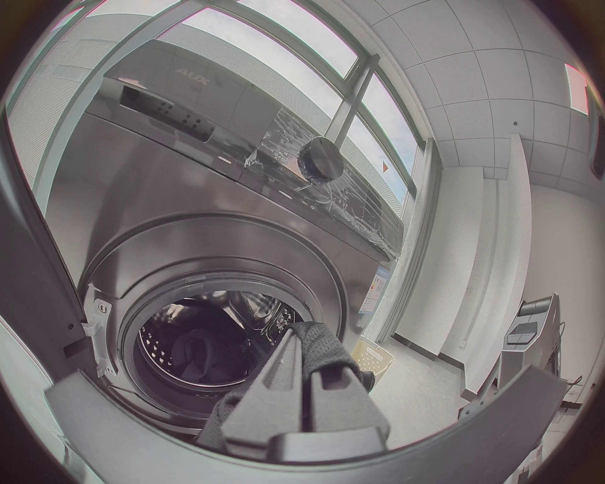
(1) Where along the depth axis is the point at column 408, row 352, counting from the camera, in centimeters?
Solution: Depth: 158.9 centimeters.
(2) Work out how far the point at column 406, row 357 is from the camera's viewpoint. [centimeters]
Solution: Roughly 146.5 centimeters from the viewpoint.
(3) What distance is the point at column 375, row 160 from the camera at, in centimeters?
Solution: About 143.7 centimeters.
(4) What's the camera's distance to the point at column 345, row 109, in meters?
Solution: Approximately 1.034 meters.
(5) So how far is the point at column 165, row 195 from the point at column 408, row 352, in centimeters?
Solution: Roughly 252.8 centimeters in a straight line.
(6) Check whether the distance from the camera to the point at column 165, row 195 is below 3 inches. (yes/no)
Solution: no
